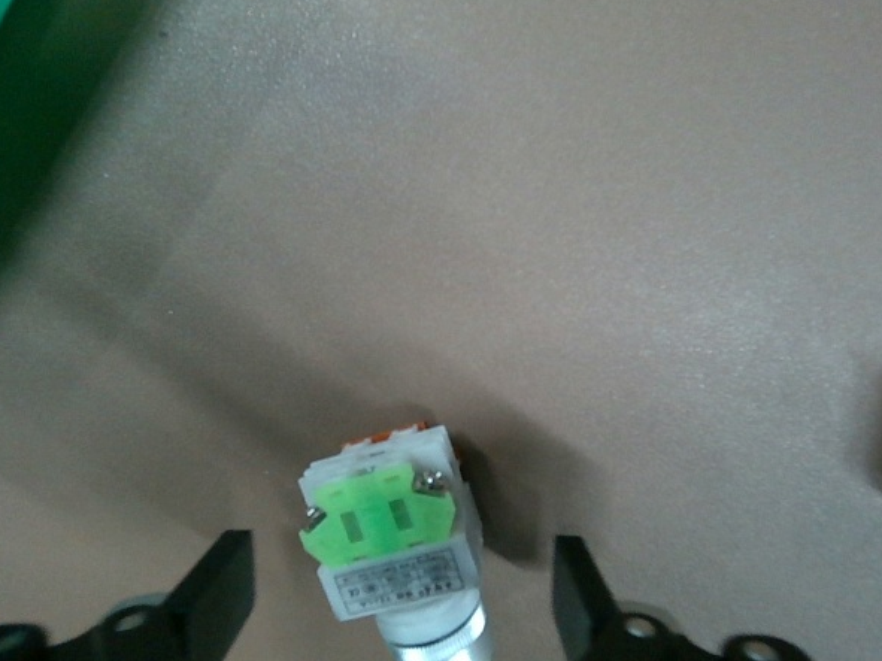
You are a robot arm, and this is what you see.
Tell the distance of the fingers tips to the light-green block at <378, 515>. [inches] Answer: about 1.6 in
